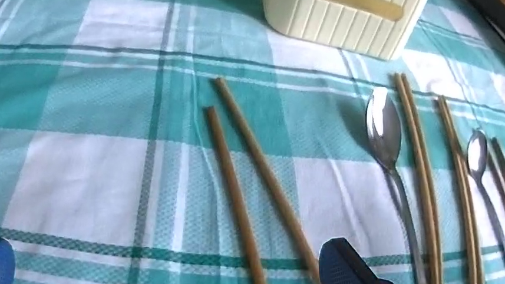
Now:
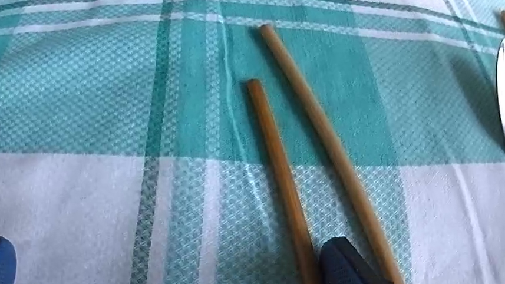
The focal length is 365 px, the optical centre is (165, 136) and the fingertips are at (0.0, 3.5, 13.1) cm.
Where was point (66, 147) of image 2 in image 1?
[102, 132]
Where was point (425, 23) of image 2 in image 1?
[325, 81]
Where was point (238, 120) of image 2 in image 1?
[200, 127]
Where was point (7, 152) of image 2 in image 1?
[64, 132]
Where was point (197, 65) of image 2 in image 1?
[178, 96]
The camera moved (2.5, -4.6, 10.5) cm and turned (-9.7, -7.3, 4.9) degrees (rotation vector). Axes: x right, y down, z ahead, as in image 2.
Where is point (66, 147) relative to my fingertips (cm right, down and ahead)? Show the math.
Same point in image 1: (102, 132)
Lens distortion: small
With the camera's turn undone = (102, 132) rotated by (9.7, 7.3, -4.9) degrees = (146, 73)
Shift in x = 146 − 66 = 80 px
Pixels from centre = 146 − 165 = -19 px
Depth = (focal length × move right − pixels from centre × move ahead) ÷ shift = (365 × 2.5 − (-19) × 10.5) ÷ 80 = (912.5 − (-199.5)) ÷ 80 = 1112 ÷ 80 = 13.9 cm
Right of the camera = (x − centre x) × depth ÷ focal length = (66 − 165) × 13.9 ÷ 365 = -3.8 cm
Down from the camera = (y − centre y) × depth ÷ focal length = (147 − 136) × 13.9 ÷ 365 = 0.4 cm
From the fingertips = (right, down, depth) − fingertips = (-3.8, 0.4, 13.9) − (0.0, 3.5, 13.1) = (-3.8, -3.1, 0.8) cm
Between the fingers? no
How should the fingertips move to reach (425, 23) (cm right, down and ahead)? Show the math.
Same point in image 1: (325, 81)
Lens distortion: too large to triangulate
Depth ≈ 15.9 cm
Right of the camera ≈ 14.7 cm
Down from the camera ≈ -6.4 cm
From the fingertips = (right, down, depth) − fingertips = (14.7, -6.4, 15.9) − (0.0, 3.5, 13.1) = (14.7, -9.9, 2.8) cm
Between the fingers? no
